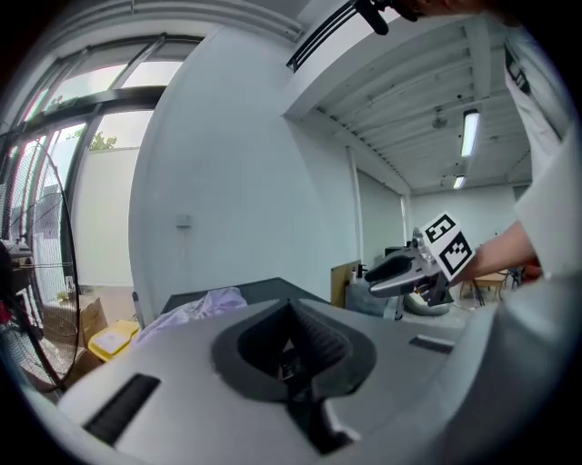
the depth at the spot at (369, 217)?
7.6 feet.
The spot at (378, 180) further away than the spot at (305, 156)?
Yes.
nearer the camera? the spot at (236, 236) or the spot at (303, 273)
The spot at (236, 236).
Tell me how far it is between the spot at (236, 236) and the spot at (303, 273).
2.3 feet.
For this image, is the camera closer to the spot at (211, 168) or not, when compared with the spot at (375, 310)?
Yes.
